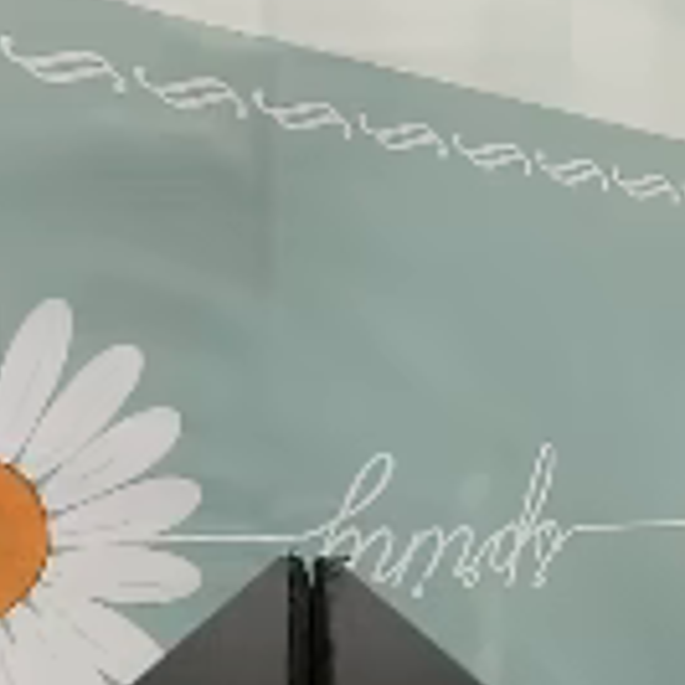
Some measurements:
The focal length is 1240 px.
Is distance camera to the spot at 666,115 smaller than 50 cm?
Yes
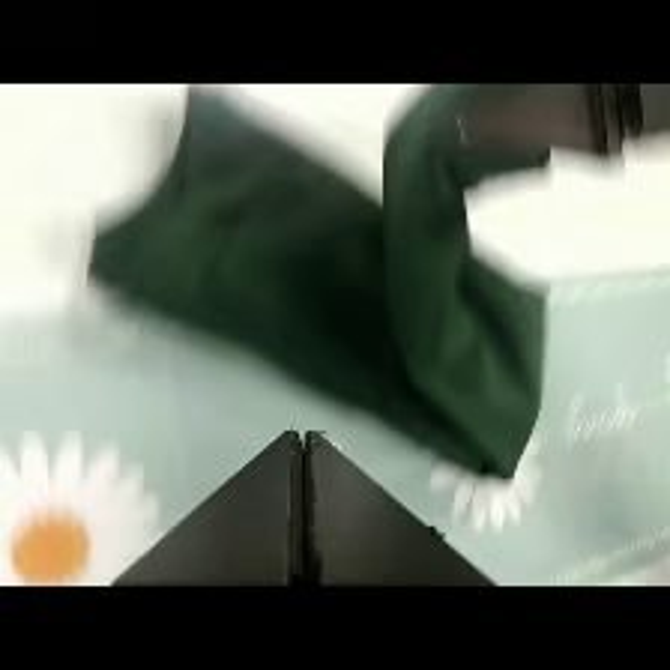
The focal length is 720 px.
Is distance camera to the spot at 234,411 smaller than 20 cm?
No
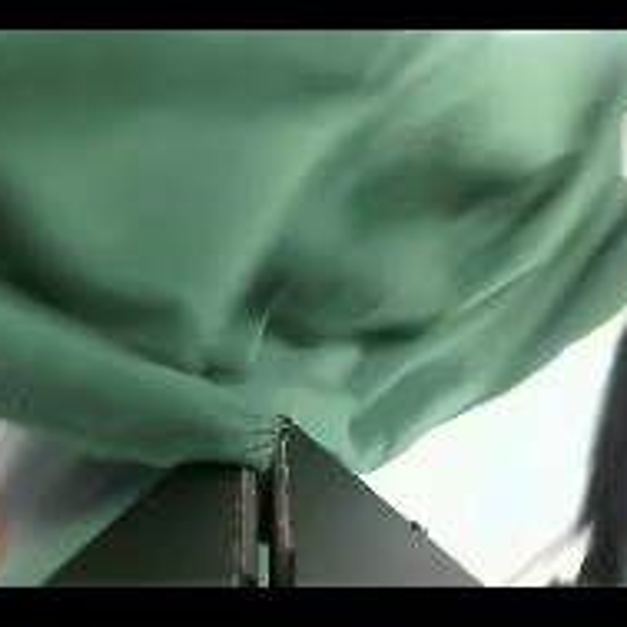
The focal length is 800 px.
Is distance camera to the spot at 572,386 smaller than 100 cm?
Yes
